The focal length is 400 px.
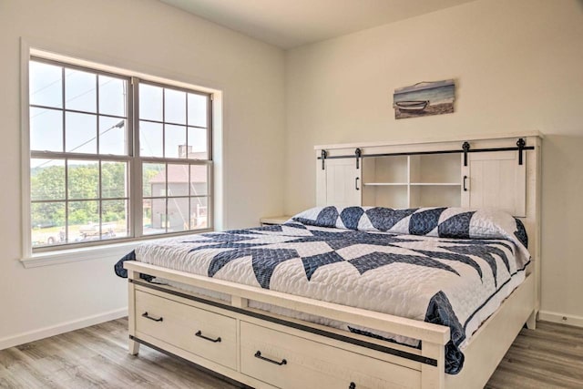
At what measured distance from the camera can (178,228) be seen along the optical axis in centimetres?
373

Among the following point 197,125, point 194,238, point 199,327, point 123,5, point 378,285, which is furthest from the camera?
point 197,125

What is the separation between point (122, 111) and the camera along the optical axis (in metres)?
3.30

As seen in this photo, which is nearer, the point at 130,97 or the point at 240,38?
the point at 130,97

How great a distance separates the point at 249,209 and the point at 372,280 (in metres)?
2.79

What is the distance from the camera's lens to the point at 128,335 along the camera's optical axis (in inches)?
101

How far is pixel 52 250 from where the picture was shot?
9.47 ft

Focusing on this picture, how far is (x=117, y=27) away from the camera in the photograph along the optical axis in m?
3.10

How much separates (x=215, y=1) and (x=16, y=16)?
1.43m

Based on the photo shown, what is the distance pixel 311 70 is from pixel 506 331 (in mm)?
3227

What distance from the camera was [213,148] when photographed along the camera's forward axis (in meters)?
4.01

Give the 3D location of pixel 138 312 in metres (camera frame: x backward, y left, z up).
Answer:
(-2.41, 0.92, -0.71)

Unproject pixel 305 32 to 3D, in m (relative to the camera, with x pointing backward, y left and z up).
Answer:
(-4.07, -0.14, 1.64)

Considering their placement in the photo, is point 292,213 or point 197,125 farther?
point 292,213

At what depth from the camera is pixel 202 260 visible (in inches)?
83.0

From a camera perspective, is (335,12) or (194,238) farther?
(335,12)

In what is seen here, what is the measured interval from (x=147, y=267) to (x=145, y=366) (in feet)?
1.83

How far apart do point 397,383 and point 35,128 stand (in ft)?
9.19

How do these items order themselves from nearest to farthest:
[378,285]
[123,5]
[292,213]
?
[378,285], [123,5], [292,213]

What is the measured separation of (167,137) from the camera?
11.9ft

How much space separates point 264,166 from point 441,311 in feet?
10.6

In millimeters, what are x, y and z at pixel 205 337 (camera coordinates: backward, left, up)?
(-2014, 430, -714)

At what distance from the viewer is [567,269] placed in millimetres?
3020
